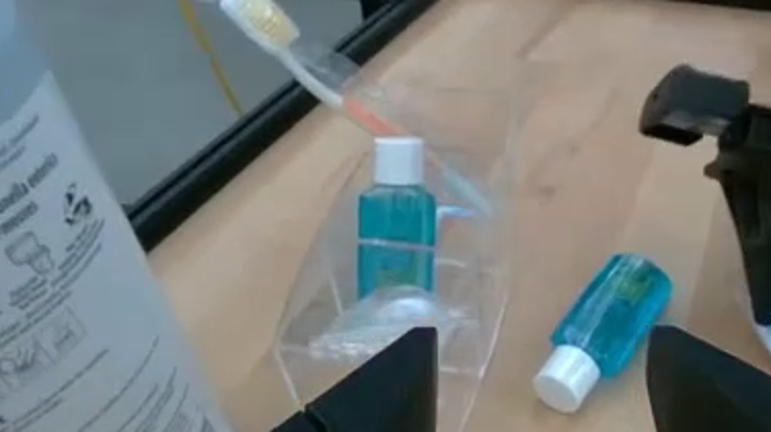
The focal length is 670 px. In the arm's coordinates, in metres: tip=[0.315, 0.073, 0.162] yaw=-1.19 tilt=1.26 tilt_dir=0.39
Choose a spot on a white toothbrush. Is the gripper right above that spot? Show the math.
White toothbrush: at (292, 46)
Going straight down, the gripper lands: below the image
Offset right in the image ≈ -0.091 m
Offset up in the image ≈ 0.200 m
Image right, in the arm's axes = (cos(yaw), sin(yaw)) = (cos(-1.19), sin(-1.19)) = (0.372, -0.928)
Image up, in the arm's axes = (-sin(yaw), cos(yaw)) = (0.928, 0.372)
Move = offset right × image right + offset up × image up = -0.091 × (0.372, -0.928) + 0.200 × (0.928, 0.372) = (0.152, 0.159) m
New position = tip + move = (0.315, 0.073) + (0.152, 0.159) = (0.467, 0.232) m
Distance to move = √(0.152² + 0.159²) = 0.220 m
Lined up (within 0.02 m)? 0.220 ≥ 0.02, so no
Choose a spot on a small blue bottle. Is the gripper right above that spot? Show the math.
Small blue bottle: at (395, 227)
Going straight down, the gripper lands: below the image
Offset right in the image ≈ -0.051 m
Offset up in the image ≈ 0.164 m
Image right, in the arm's axes = (cos(yaw), sin(yaw)) = (cos(-1.19), sin(-1.19)) = (0.372, -0.928)
Image up, in the arm's axes = (-sin(yaw), cos(yaw)) = (0.928, 0.372)
Move = offset right × image right + offset up × image up = -0.051 × (0.372, -0.928) + 0.164 × (0.928, 0.372) = (0.133, 0.108) m
New position = tip + move = (0.315, 0.073) + (0.133, 0.108) = (0.448, 0.181) m
Distance to move = √(0.133² + 0.108²) = 0.171 m
Lined up (within 0.02 m)? 0.171 ≥ 0.02, so no
